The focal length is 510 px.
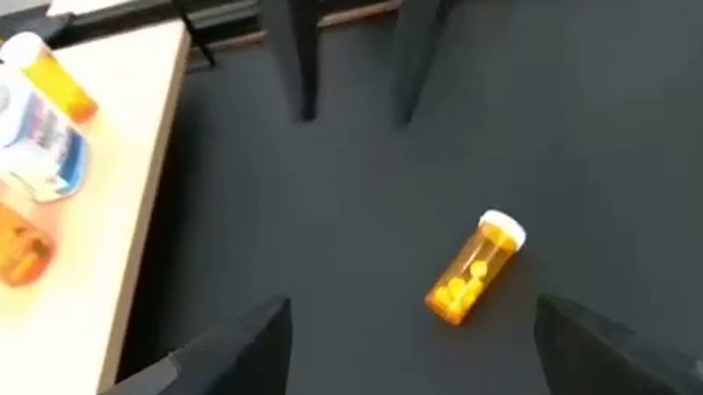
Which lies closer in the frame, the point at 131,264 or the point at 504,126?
the point at 131,264

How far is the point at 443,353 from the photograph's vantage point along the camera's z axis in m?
0.27

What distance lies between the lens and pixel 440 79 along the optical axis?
1.242ft

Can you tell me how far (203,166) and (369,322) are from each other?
18.6 cm

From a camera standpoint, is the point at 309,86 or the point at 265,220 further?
the point at 265,220

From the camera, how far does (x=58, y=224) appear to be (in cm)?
33.0

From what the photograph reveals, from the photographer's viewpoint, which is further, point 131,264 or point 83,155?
point 83,155

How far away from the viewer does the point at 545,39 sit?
373 millimetres

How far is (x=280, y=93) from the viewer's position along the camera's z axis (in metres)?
0.41

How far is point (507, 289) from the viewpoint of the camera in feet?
0.91

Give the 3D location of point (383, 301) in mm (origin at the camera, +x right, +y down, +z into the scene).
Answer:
(19, 61, 292)

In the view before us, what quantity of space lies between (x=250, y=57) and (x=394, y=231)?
0.23m

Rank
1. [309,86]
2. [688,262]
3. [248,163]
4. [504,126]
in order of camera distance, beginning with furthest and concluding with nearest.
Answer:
[248,163] → [504,126] → [688,262] → [309,86]

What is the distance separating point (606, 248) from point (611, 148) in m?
0.07

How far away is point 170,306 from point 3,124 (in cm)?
14.2

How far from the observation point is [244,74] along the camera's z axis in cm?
43.9

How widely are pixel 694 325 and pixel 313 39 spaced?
22.9cm

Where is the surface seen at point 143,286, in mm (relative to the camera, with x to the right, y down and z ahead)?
(-141, 60, 343)

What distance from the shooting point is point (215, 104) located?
0.43 metres

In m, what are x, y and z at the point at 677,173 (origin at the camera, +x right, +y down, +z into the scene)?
(0.189, -0.014, 0.289)

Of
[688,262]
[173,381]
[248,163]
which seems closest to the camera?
[173,381]

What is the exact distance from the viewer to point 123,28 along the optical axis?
517 mm

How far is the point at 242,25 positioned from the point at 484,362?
13.81 inches
